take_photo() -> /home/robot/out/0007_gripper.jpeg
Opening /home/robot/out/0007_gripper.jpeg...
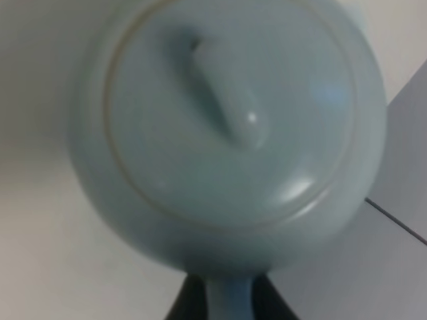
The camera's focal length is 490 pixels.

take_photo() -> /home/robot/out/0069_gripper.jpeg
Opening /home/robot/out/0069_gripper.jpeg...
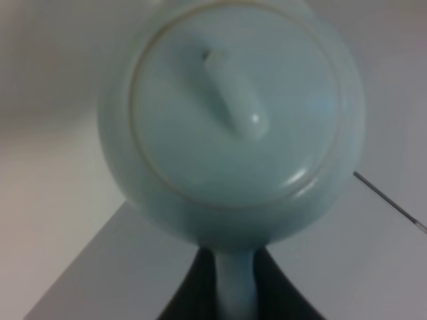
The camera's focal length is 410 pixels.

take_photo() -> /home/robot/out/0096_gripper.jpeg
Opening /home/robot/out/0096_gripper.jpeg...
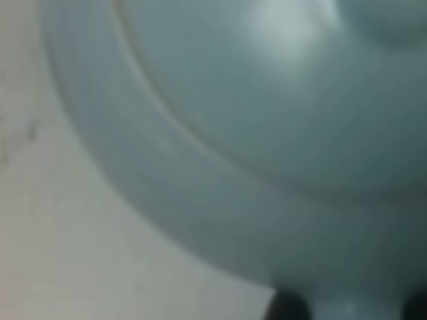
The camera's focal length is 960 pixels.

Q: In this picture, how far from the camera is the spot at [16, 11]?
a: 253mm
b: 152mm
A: a
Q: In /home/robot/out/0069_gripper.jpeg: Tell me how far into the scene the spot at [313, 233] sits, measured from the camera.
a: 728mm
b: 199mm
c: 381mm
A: c
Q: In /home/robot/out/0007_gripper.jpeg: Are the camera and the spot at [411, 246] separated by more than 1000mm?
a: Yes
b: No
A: b
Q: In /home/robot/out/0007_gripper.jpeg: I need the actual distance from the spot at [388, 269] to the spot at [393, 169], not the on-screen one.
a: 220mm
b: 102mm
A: b
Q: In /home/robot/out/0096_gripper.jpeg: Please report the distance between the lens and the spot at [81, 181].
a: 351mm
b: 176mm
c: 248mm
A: c
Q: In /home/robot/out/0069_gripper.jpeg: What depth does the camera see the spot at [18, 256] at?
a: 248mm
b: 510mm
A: a
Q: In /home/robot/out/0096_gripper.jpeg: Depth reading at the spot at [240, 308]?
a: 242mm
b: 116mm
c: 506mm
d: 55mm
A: a
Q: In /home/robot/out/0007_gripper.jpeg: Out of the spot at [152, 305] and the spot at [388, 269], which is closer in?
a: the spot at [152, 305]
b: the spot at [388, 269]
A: a
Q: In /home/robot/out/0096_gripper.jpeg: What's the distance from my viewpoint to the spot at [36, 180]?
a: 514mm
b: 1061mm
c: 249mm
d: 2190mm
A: c
